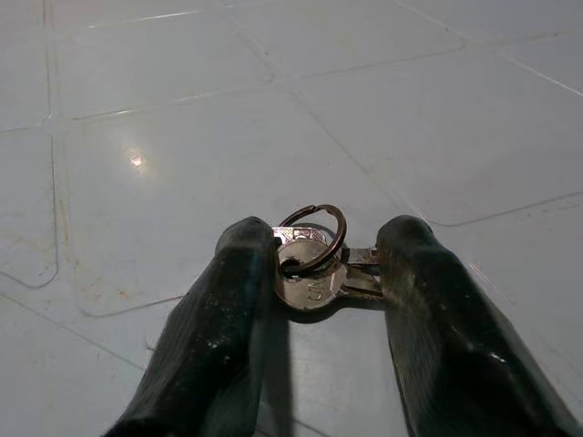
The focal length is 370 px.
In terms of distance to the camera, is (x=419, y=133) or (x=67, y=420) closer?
(x=67, y=420)

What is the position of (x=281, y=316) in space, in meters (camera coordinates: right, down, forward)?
(-0.002, 0.029, 0.104)

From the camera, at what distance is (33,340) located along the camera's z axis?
9.9 centimetres

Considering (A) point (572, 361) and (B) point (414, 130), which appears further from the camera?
(B) point (414, 130)

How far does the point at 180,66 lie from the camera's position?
0.208 meters

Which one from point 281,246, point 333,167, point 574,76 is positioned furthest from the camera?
point 574,76

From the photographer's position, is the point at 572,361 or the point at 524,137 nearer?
the point at 572,361

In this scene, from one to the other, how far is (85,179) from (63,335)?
0.220ft

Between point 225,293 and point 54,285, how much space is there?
0.247 feet

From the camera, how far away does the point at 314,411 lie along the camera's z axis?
8.5 cm

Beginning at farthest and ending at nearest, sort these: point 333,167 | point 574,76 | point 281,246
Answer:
point 574,76 > point 333,167 > point 281,246

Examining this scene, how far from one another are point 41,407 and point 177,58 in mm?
187

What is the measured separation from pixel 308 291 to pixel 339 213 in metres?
0.030

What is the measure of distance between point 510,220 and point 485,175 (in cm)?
2.4

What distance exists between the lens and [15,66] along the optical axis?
213 millimetres

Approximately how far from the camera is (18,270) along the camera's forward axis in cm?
11.6

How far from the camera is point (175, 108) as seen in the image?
0.178 metres

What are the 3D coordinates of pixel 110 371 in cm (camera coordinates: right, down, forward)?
(-4.5, 4.0, 9.3)

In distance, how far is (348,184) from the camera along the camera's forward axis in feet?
0.452

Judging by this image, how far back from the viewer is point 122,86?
0.194m

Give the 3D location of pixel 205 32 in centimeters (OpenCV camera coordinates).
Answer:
(-5.5, -11.9, 24.0)

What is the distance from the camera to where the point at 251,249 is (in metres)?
0.085

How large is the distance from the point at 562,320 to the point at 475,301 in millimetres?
55
